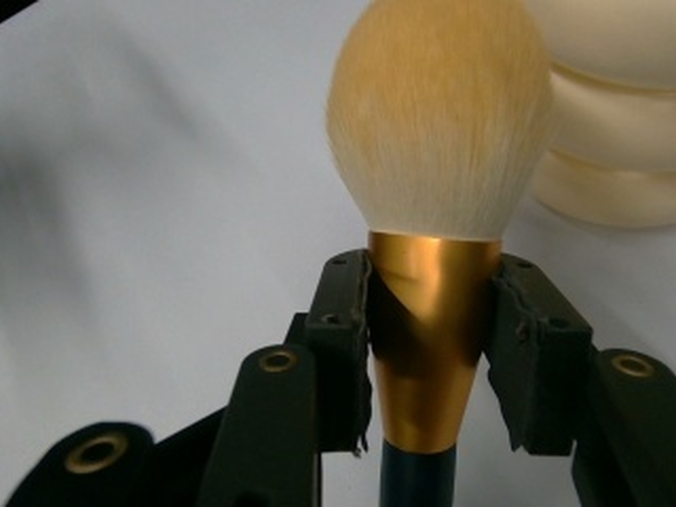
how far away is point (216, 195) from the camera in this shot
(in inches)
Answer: 9.1
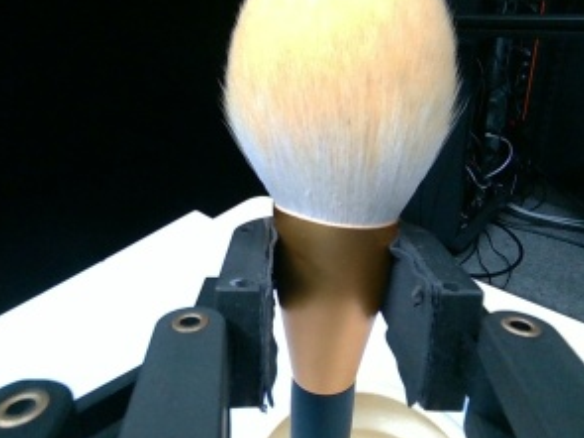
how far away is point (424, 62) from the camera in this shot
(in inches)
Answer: 2.7
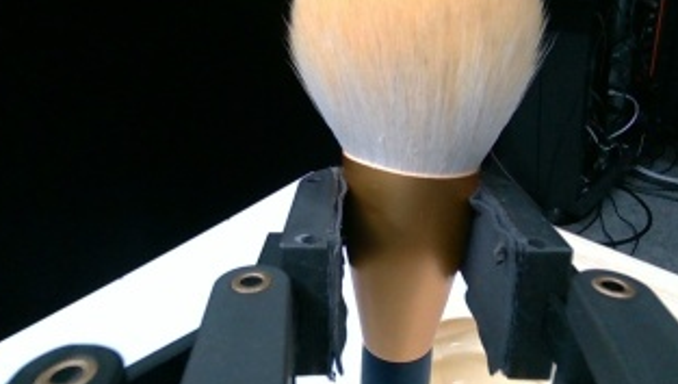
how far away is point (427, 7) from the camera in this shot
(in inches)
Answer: 2.6
